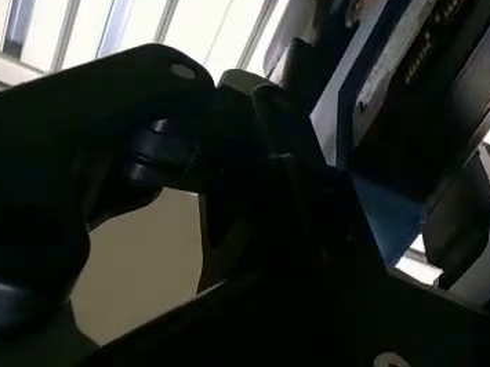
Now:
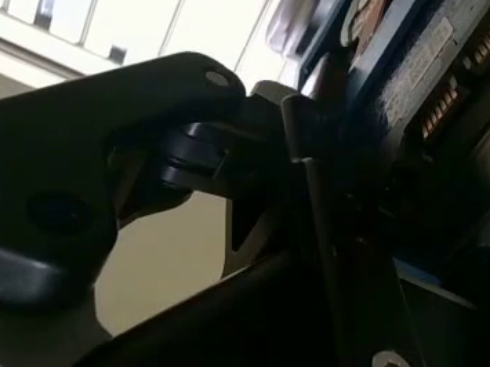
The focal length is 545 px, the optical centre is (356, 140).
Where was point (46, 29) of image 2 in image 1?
[16, 58]
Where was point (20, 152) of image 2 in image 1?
on the gripper
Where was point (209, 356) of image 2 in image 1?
on the gripper
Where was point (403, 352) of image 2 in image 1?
on the gripper
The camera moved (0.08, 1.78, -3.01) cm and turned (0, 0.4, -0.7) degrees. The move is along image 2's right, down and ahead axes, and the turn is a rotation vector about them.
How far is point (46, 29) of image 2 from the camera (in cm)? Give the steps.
In image 1: (16, 58)
Lens distortion: small
Without the rotation = (16, 58) rotated by (0, -0.4, 0.7) degrees = (12, 53)
Disparity in x = 12 - 46 = -34 px
Pixels from centre = 12 - 356 = -344 px
Depth = (focal length * move right - pixels from centre * move ahead) / disparity = (545 * 0.08 - (-344) * (-3.01)) / (-34) = (43.6 - 1035.44) / (-34) = -991.84 / (-34) = 29.2 cm
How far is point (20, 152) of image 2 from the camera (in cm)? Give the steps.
In image 1: it moves with the camera, so can't triangulate
Depth by eye ≈ 6.9 cm
